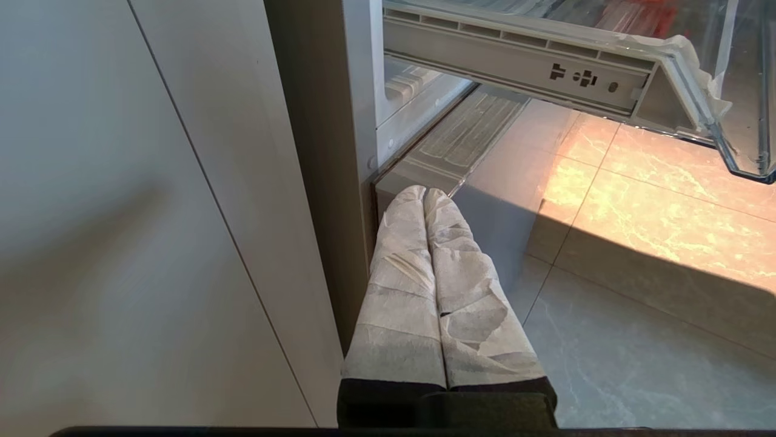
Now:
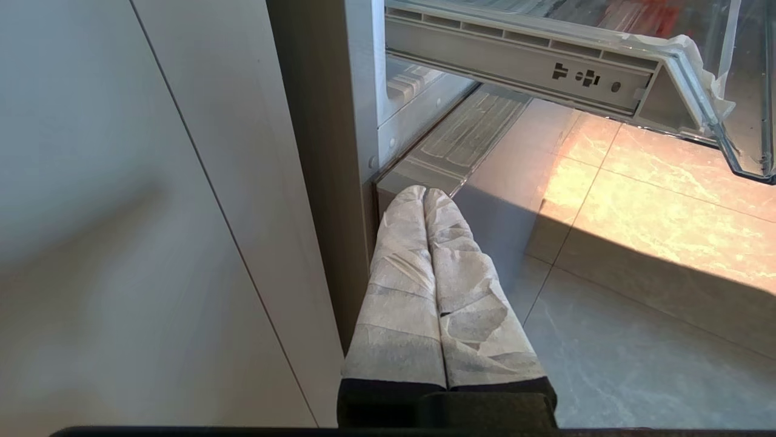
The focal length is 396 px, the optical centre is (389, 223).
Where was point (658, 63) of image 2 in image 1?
[655, 63]
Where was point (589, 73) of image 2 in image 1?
[586, 73]
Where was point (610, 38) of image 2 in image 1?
[607, 39]
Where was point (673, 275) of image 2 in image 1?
[673, 275]
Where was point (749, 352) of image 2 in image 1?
[749, 351]
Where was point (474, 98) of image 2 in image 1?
[472, 98]
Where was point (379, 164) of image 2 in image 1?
[378, 164]
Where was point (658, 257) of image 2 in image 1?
[657, 256]
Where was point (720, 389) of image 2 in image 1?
[720, 389]
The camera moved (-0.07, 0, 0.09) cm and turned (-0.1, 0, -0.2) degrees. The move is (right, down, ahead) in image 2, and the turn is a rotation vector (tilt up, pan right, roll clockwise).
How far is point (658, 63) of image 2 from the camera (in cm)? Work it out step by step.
In image 1: (655, 63)
Lens distortion: small
With the camera's turn undone = (655, 63) rotated by (0.1, 0, 0.2) degrees = (656, 63)
Disparity in x = 656 − 658 = -2 px, too small to triangulate
Estimated depth ≈ 21.3 cm
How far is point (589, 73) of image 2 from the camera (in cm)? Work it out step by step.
In image 1: (586, 73)
Lens distortion: small
With the camera's turn undone = (586, 73) rotated by (0.1, 0, 0.2) degrees = (587, 73)
Disparity in x = 587 − 589 = -2 px, too small to triangulate
Estimated depth ≈ 24.0 cm
